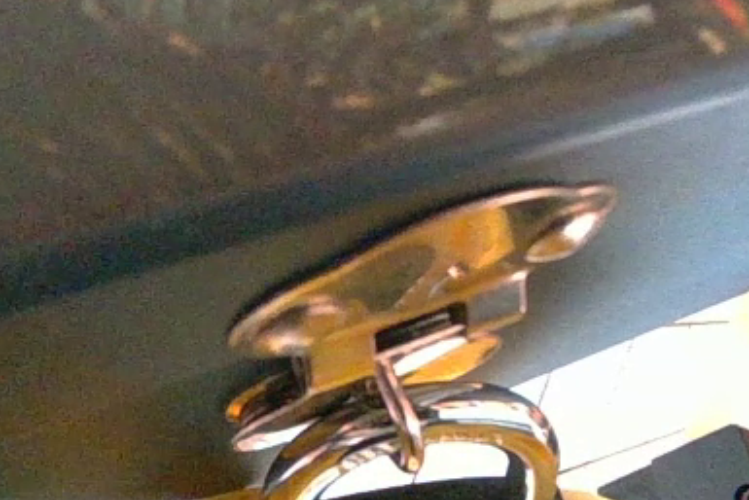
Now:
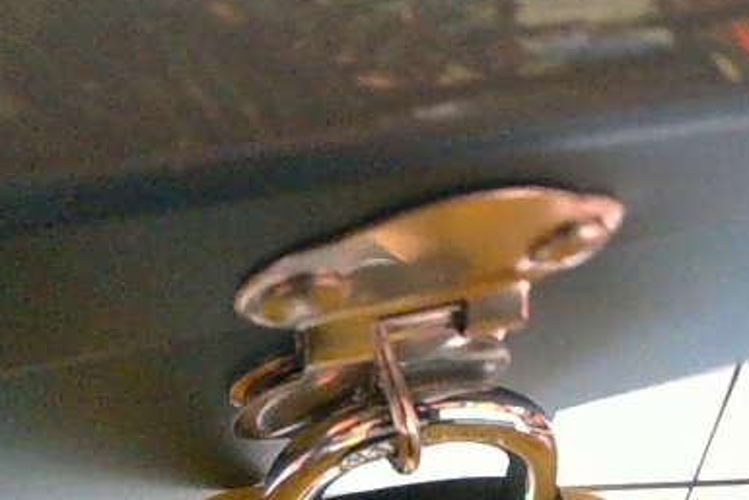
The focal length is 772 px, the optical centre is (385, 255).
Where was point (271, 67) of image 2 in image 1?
moved
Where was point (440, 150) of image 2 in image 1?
moved
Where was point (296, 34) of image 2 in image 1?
moved
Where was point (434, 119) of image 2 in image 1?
moved
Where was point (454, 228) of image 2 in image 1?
moved
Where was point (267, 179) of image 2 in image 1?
moved
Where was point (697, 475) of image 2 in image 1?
hidden
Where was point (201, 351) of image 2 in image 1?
on the gripper
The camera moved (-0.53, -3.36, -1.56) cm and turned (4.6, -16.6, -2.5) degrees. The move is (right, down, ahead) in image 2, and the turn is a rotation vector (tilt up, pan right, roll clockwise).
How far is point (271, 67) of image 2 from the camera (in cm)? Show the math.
Same point in image 1: it moved, so can't triangulate
Depth by eye ≈ 4.8 cm
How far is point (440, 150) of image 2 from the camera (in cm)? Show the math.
Same point in image 1: it moved, so can't triangulate
Depth by eye ≈ 4.9 cm
